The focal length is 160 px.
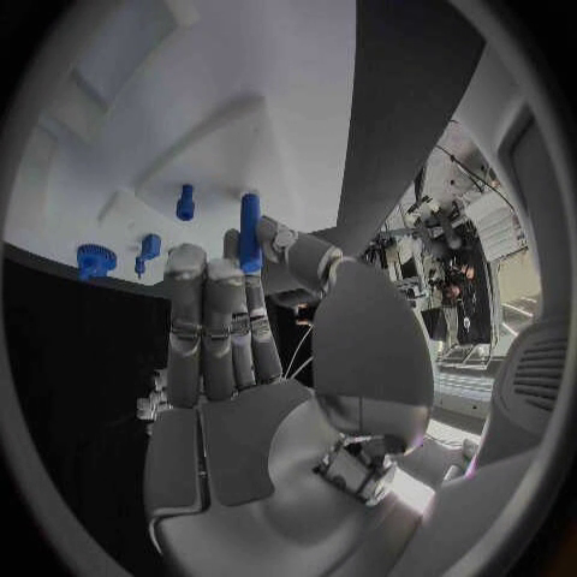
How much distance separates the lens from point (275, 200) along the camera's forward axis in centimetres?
14.3

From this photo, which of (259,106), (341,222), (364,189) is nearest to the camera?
(259,106)

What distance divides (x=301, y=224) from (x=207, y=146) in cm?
13.5

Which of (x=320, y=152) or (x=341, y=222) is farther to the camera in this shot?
(x=341, y=222)

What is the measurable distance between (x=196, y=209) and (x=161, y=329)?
0.505 meters

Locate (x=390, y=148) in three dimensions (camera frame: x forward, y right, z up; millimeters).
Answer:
(100, 89, 94)

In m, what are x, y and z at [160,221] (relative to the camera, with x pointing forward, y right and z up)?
(0.125, -0.120, 0.051)

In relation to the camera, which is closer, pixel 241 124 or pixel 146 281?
pixel 241 124

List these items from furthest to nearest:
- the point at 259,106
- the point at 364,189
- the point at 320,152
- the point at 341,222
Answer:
the point at 341,222 → the point at 364,189 → the point at 320,152 → the point at 259,106

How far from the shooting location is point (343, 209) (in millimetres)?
184

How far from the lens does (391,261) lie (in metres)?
1.177

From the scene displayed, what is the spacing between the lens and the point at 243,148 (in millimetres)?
86

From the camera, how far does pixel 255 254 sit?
4.38 inches

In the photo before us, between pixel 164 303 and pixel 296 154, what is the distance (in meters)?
0.577

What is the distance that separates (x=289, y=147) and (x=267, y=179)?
0.029m

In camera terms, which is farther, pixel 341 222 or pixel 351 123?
pixel 341 222

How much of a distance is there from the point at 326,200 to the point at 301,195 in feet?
0.101

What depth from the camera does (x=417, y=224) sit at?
73.80 inches

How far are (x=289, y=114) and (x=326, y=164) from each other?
5.0 centimetres

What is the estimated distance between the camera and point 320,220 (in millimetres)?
194

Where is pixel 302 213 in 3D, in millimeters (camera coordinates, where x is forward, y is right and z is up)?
(172, 20, 66)

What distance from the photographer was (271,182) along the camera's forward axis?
120mm

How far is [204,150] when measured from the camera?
0.079 metres
